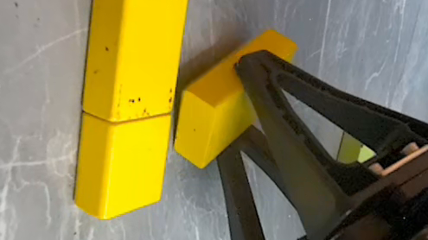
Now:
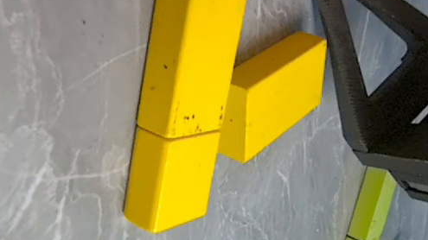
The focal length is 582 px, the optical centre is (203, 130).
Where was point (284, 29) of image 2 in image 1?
[239, 12]
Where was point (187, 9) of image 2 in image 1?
out of view
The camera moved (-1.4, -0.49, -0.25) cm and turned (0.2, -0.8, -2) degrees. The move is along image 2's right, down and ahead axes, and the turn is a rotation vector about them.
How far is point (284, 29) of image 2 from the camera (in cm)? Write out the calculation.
In image 1: (239, 12)
Lens distortion: small, but non-square pixels can throw off triangulation
Estimated depth ≈ 24.6 cm
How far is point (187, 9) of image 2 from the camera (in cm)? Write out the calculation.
In image 1: out of view, so can't triangulate
Estimated depth ≈ 17.0 cm
